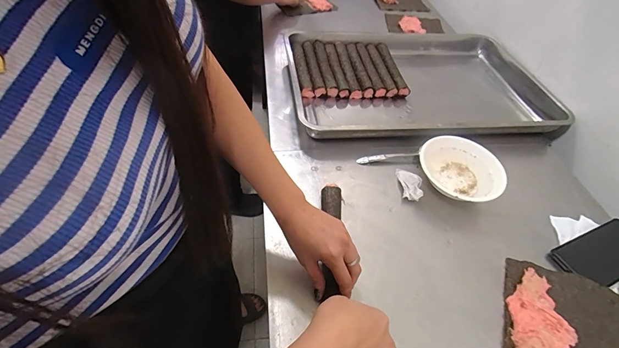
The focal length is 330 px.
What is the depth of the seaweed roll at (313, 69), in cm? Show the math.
Edges: (305, 41), (321, 96)
Real size ≈ 13.8 cm
Apparent size = sqrt((321 - 305)^2 + (96 - 41)^2) = 57 px
Depth = focal length * real size / apparent size = 330 * 13.8 / 57 = 79.9 cm
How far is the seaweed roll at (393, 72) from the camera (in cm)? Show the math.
Edges: (378, 43), (406, 97)
Real size ≈ 15.3 cm
Apparent size = sqrt((406 - 378)^2 + (97 - 43)^2) = 61 px
Depth = focal length * real size / apparent size = 330 * 15.3 / 61 = 82.8 cm
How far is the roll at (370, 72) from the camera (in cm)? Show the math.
Edges: (362, 43), (381, 97)
Real size ≈ 14.4 cm
Apparent size = sqrt((381 - 362)^2 + (97 - 43)^2) = 57 px
Depth = focal length * real size / apparent size = 330 * 14.4 / 57 = 83.4 cm
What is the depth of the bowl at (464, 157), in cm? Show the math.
Edges: (418, 151), (506, 187)
Real size ≈ 16.9 cm
Apparent size = sqrt((506 - 418)^2 + (187 - 151)^2) = 95 px
Depth = focal length * real size / apparent size = 330 * 16.9 / 95 = 58.7 cm
